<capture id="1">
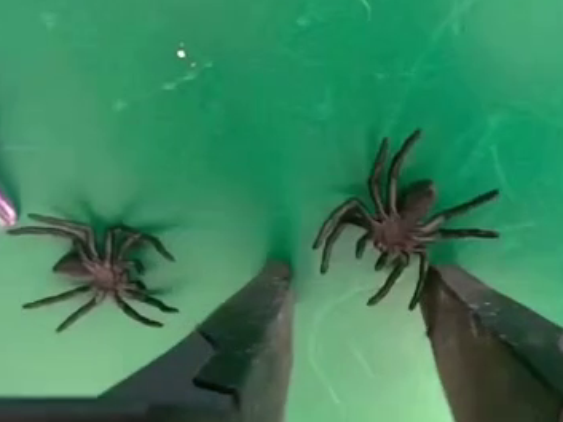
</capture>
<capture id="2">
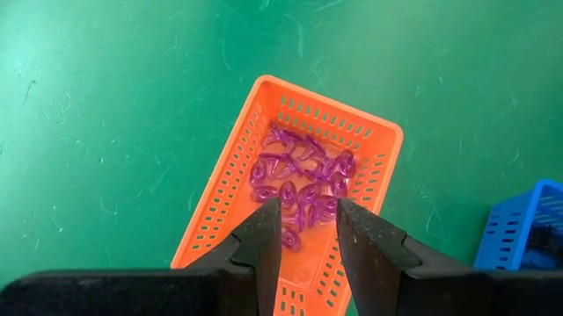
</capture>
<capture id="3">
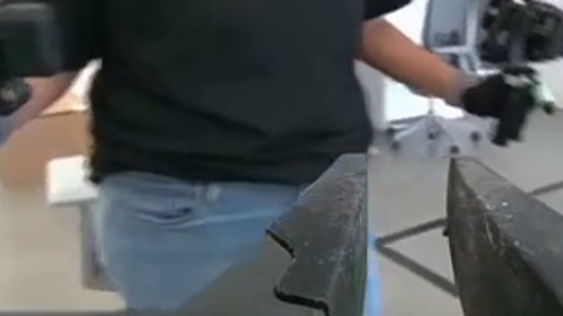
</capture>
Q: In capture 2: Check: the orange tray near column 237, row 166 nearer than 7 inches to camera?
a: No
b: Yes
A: a: No
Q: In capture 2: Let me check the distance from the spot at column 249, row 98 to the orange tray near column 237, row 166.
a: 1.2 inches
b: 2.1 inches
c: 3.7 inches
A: b: 2.1 inches
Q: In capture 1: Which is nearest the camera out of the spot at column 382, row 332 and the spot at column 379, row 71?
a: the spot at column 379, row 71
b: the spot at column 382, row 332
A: a: the spot at column 379, row 71
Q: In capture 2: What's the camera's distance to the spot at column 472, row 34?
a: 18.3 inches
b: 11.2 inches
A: b: 11.2 inches
